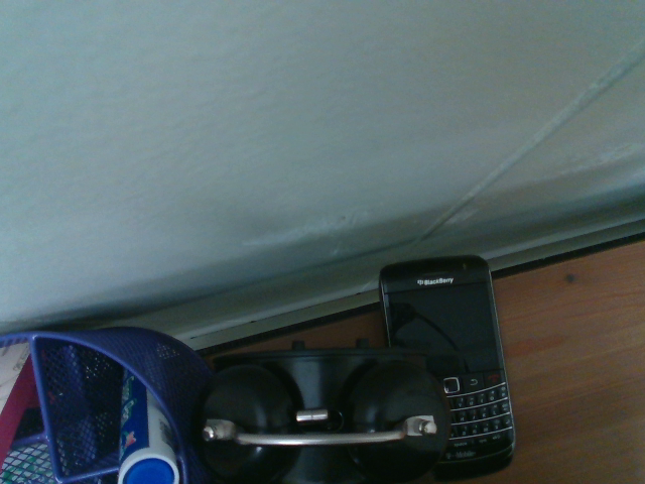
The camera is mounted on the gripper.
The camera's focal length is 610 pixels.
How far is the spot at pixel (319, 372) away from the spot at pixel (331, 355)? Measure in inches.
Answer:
My estimate is 0.3 inches.
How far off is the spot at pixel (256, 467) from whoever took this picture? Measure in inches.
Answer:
8.2 inches or so.
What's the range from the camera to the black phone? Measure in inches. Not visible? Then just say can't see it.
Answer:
It's 12.1 inches away.
